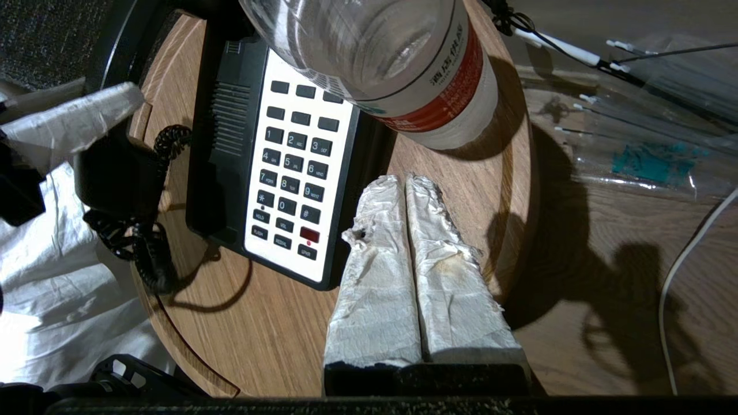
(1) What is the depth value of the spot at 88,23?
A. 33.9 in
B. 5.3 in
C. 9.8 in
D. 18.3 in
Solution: D.
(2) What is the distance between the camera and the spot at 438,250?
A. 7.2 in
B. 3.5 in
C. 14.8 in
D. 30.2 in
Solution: B.
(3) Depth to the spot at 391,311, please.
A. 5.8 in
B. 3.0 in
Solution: B.
